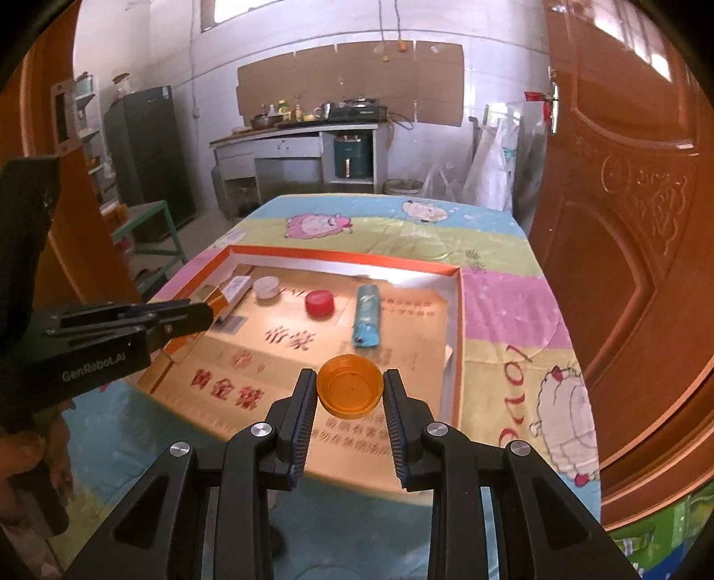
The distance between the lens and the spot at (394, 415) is 3.6 in.
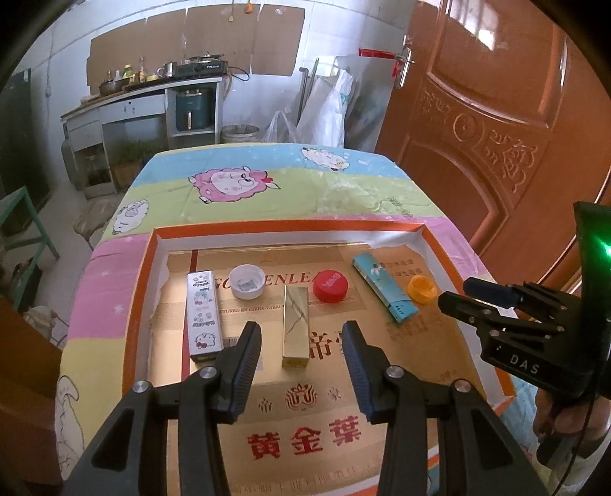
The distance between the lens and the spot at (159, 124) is 47.8 in.
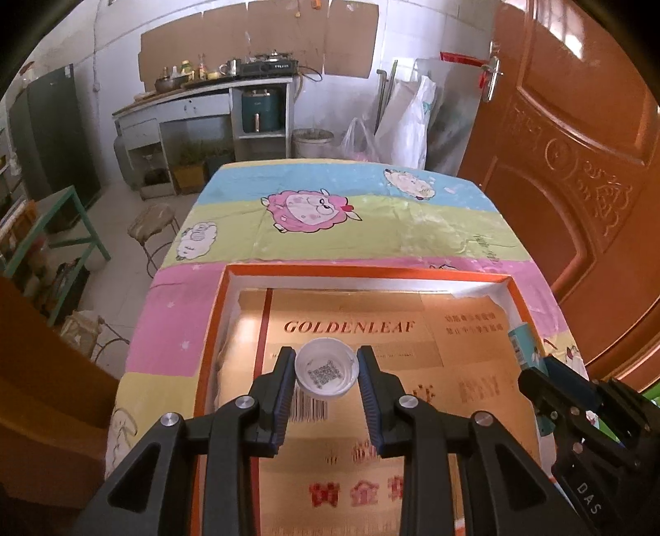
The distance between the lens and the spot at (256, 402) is 3.0 in.
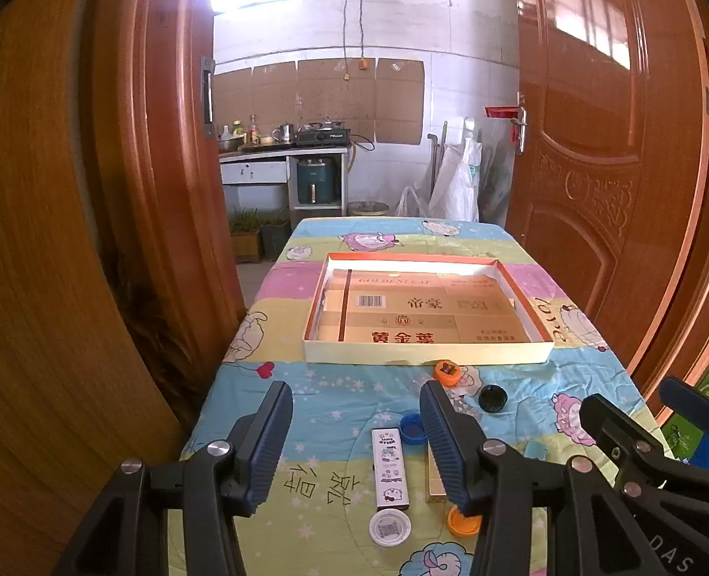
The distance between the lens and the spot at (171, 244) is 10.2 in.
